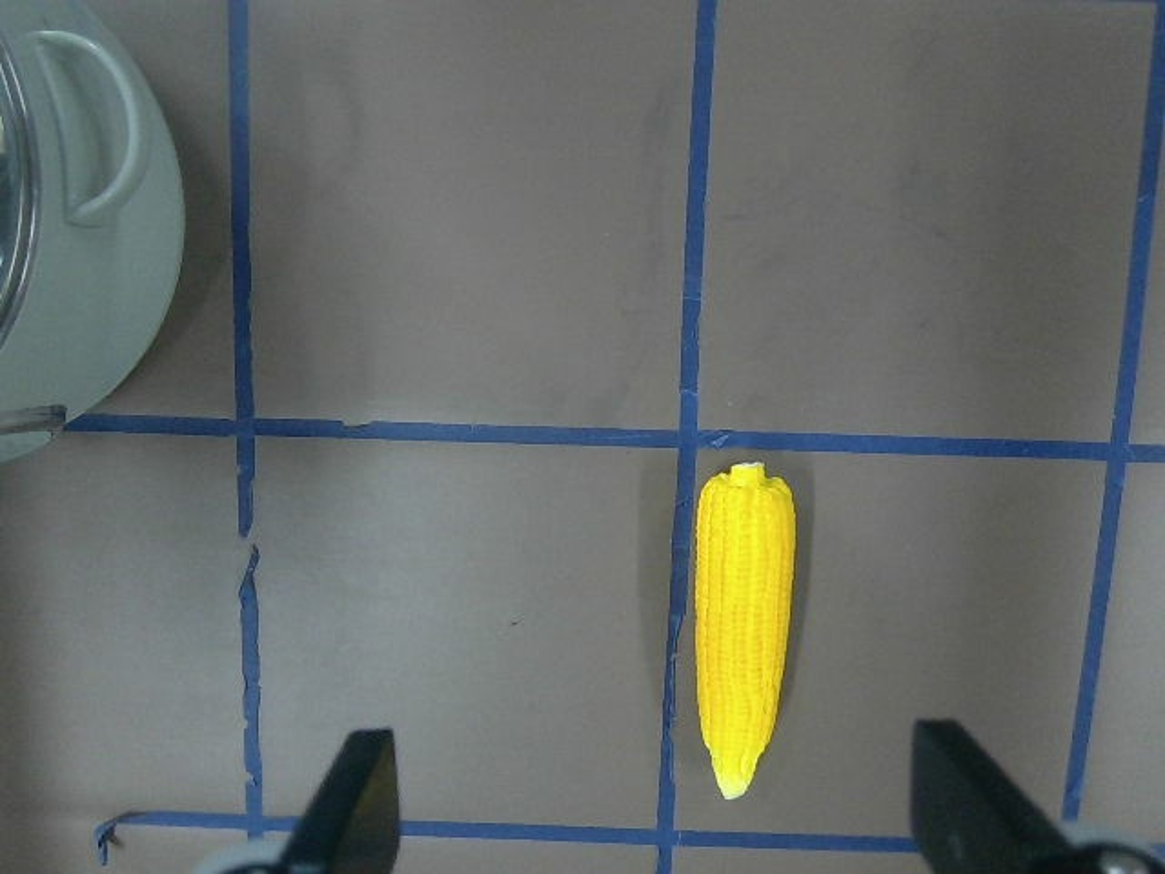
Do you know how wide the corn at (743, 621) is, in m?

approx. 0.050 meters

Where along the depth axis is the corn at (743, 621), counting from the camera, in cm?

approx. 42.9 centimeters

